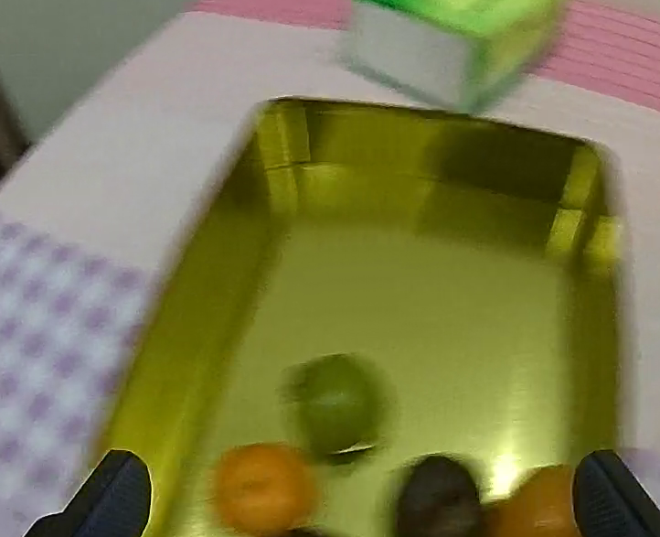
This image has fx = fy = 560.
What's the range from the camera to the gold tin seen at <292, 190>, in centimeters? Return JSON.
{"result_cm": 30.6}
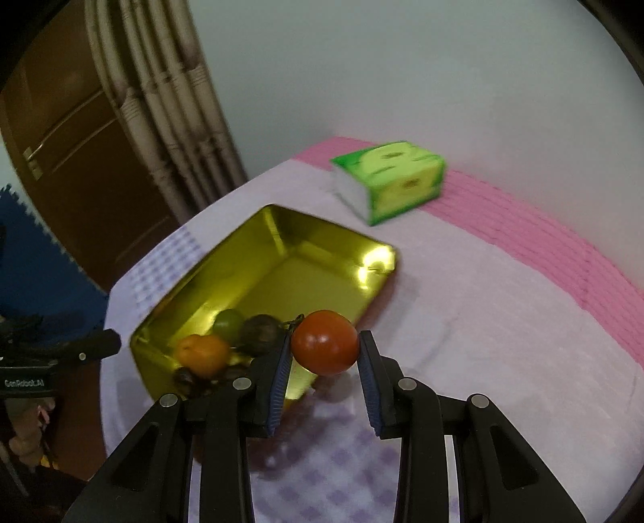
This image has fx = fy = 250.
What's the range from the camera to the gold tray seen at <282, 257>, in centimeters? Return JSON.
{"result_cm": 29.4}
